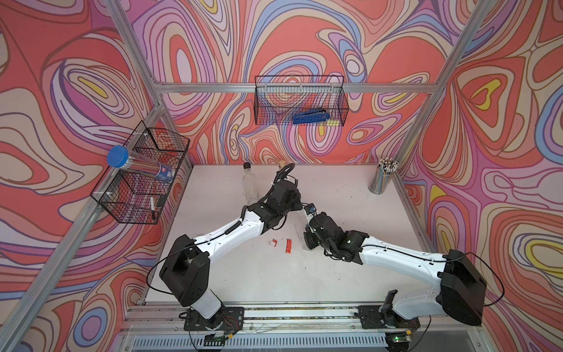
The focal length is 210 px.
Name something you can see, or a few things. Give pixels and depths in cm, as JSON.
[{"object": "metal cup with pencils", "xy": [386, 167], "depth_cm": 96.8}]
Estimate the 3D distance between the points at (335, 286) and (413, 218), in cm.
52.7
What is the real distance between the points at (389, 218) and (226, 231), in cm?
82.0
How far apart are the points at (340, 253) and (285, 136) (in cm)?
71.5
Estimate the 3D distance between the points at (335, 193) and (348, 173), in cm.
21.5
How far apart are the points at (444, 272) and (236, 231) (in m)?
0.457
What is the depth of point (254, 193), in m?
0.955
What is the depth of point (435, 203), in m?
0.950
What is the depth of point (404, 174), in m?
1.190
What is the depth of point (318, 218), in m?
0.647
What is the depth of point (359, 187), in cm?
112.5
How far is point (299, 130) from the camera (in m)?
1.106
